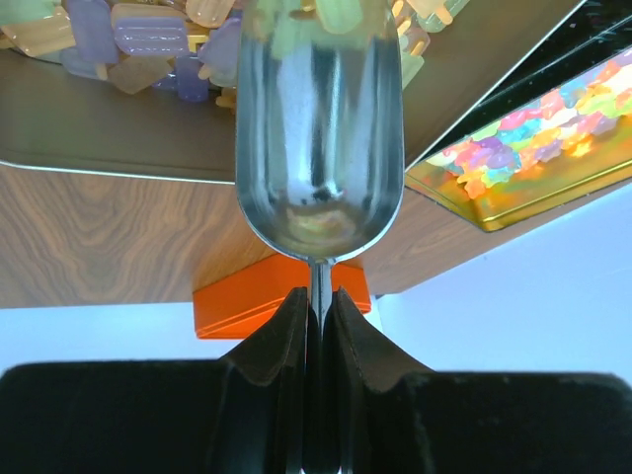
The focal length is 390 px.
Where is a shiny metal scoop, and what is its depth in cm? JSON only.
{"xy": [321, 128], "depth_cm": 11.6}
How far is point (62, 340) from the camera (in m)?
0.506
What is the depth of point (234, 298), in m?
0.469
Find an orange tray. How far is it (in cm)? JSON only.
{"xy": [231, 308], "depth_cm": 46.9}
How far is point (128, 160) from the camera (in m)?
0.158
